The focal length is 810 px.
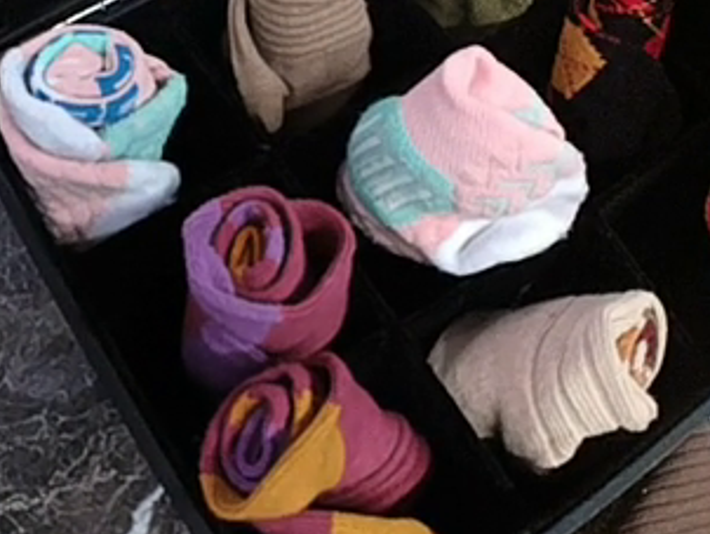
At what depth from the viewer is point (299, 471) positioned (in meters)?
0.207

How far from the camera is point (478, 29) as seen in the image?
326 millimetres

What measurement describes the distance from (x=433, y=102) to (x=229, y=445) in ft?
0.381

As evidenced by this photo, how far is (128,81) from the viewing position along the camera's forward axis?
243 millimetres

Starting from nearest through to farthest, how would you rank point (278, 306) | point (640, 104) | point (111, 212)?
1. point (278, 306)
2. point (111, 212)
3. point (640, 104)

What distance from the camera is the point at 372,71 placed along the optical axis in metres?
0.346

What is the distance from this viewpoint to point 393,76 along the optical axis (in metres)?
0.343

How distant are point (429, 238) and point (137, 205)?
0.100 meters

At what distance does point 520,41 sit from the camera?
1.043ft

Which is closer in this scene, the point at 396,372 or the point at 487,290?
the point at 396,372

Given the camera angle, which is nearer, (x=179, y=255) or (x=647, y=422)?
(x=647, y=422)

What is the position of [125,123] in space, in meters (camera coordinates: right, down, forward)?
(-0.073, -0.046, 0.248)

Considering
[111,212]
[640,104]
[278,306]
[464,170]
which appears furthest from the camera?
[640,104]

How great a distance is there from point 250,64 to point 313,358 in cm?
12.0

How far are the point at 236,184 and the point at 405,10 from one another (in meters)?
0.106

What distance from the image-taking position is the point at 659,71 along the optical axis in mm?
290

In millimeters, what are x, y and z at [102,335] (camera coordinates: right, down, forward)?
(-77, 21, 238)

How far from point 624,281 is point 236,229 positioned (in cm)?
14.1

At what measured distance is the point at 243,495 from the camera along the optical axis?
0.216 meters

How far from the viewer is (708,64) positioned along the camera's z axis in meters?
0.376

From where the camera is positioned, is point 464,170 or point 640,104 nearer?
point 464,170

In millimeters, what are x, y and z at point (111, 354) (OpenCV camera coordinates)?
(-73, 26, 236)

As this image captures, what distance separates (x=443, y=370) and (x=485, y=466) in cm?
3.8
